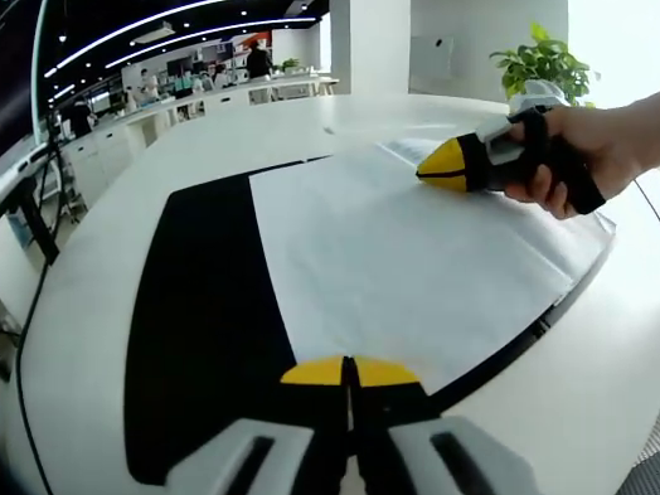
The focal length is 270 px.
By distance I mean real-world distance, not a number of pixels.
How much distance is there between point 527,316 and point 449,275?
6.0cm

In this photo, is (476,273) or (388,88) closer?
(476,273)

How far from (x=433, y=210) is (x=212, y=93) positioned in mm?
2477

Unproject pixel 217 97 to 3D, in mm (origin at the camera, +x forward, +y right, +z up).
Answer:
(1834, -975, 1242)

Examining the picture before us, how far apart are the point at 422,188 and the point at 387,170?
0.05m

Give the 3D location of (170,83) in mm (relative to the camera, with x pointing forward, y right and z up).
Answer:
(3848, -3274, 3193)

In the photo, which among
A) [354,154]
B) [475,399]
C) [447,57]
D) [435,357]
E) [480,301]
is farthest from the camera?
[447,57]

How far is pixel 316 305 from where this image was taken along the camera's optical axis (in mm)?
153

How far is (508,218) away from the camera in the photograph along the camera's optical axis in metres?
0.20

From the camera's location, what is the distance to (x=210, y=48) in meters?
3.43

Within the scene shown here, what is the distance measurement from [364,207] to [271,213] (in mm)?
85

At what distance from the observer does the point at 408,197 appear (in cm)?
23.7

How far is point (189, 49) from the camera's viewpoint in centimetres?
407.2

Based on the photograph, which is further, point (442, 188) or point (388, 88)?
point (388, 88)

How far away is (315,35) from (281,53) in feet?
3.26

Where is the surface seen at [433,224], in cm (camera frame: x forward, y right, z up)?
(20.2, 8.3, 1.8)

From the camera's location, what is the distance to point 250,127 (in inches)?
21.59

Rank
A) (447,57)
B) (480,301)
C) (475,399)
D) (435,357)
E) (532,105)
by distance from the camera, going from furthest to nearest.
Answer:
(447,57) → (532,105) → (480,301) → (435,357) → (475,399)

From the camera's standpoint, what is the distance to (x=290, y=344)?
5.30 inches

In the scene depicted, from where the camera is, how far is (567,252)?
0.514 ft

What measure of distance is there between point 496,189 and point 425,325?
160 mm

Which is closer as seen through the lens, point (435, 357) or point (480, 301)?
point (435, 357)

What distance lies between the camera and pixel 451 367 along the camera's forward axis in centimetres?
11.3
